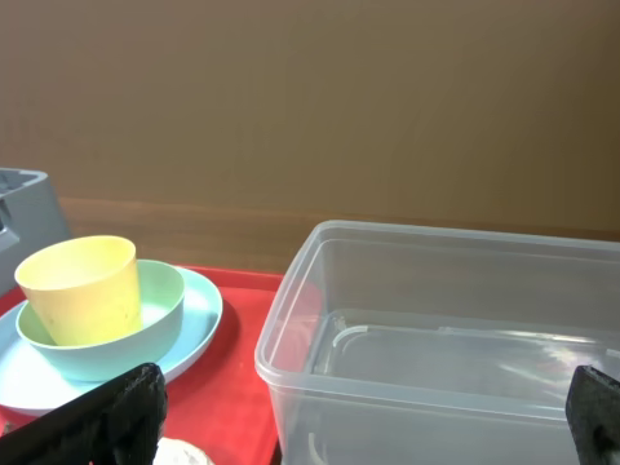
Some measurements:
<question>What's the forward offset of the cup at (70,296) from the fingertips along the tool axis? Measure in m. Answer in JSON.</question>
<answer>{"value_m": 0.159}</answer>
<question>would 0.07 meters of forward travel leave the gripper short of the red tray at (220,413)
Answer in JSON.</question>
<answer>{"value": true}</answer>
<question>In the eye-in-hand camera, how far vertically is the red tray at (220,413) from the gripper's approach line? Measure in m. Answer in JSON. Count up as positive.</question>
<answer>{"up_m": -0.171}</answer>
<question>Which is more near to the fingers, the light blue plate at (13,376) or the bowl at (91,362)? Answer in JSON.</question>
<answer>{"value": "bowl"}</answer>
